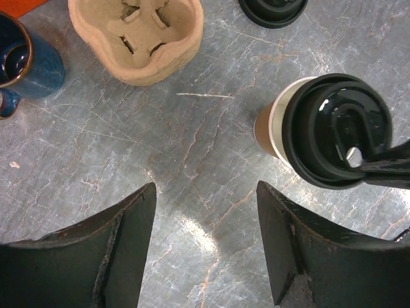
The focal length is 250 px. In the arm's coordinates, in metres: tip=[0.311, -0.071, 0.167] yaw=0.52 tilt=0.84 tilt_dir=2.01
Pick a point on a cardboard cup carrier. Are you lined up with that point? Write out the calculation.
Cardboard cup carrier: at (137, 38)
Spot straight below the gripper: (195, 164)
Gap right in the picture ≈ -0.060 m
Gap up in the picture ≈ 0.135 m
Picture right, in the arm's axes = (cos(yaw), sin(yaw)) = (cos(0.52), sin(0.52)) = (0.868, 0.497)
Picture up, in the arm's axes = (-sin(yaw), cos(yaw)) = (-0.497, 0.868)
Move = gap right * picture right + gap up * picture up = -0.060 * (0.868, 0.497) + 0.135 * (-0.497, 0.868) = (-0.119, 0.087) m
New position = tip + move = (0.311, -0.071) + (-0.119, 0.087) = (0.192, 0.016) m
Length of the move = sqrt((-0.119)^2 + 0.087^2) = 0.147 m
Lined up (within 0.02 m)? 0.147 >= 0.02, so no
